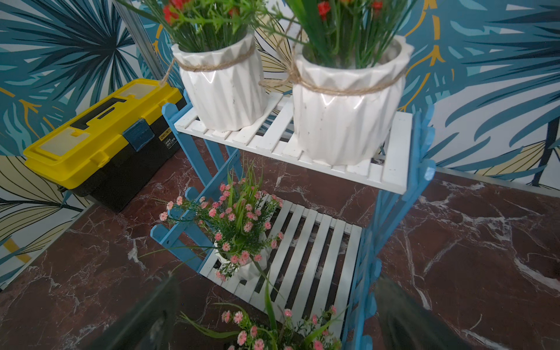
Prompt: sideways offset the pink plant at [242, 337] vs gripper
Response: Left: 0.044 m.

Prompt: How far should you strafe to line up with the white pot at [341, 125]?
Response: Right: 0.049 m.

Prompt: vertical offset of the pink plant at [242, 337] from the tool axis in the tool frame?
Response: Down: 0.200 m.

Prompt: tcp to the pink plant at [242, 337] along the approach axis, how far
Response: Approximately 0.075 m.

